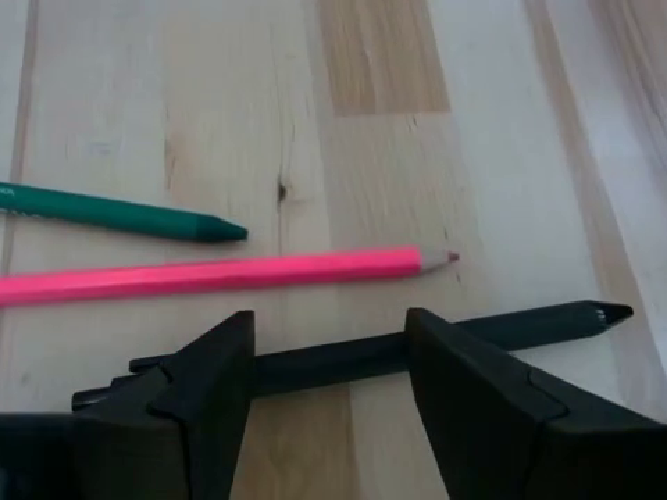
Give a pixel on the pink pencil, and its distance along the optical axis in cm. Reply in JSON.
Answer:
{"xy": [135, 278], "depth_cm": 10.3}

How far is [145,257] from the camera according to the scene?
0.109 meters

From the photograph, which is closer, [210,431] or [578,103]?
[210,431]

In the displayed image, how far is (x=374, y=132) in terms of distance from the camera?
12.7 centimetres

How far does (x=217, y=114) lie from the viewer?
122 millimetres

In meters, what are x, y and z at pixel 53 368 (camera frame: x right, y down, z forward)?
(-0.066, 0.028, 0.099)

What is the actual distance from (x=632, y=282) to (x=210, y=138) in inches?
4.69

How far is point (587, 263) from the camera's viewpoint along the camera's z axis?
0.125 metres

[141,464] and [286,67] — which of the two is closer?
[141,464]

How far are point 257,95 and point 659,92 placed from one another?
12.0cm

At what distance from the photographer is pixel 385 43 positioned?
0.442ft

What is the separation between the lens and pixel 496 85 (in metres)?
0.136

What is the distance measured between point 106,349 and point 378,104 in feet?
0.317

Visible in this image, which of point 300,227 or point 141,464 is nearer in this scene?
point 141,464

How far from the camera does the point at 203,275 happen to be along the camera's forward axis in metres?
0.106

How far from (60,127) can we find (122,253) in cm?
4.0

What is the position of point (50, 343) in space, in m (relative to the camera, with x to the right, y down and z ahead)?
(-0.067, 0.022, 0.100)

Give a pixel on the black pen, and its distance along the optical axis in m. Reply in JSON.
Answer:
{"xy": [498, 331], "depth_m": 0.113}

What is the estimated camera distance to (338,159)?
0.123m
